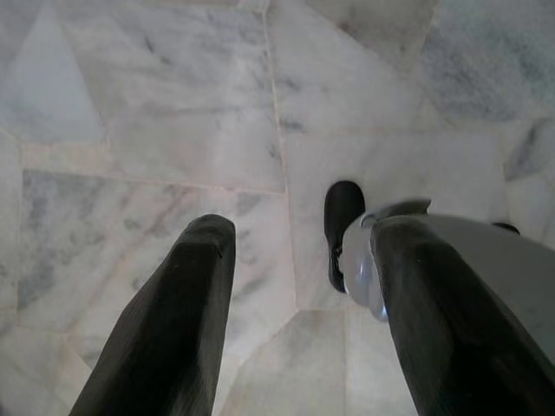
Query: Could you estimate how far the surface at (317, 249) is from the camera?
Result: About 63.7 cm.
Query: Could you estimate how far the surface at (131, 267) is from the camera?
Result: About 66.6 cm.
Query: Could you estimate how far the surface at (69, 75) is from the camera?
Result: About 64.5 cm.
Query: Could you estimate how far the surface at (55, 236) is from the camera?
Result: About 67.6 cm.
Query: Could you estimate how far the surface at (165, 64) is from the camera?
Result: About 62.9 cm.
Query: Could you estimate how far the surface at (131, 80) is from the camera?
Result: About 63.6 cm.
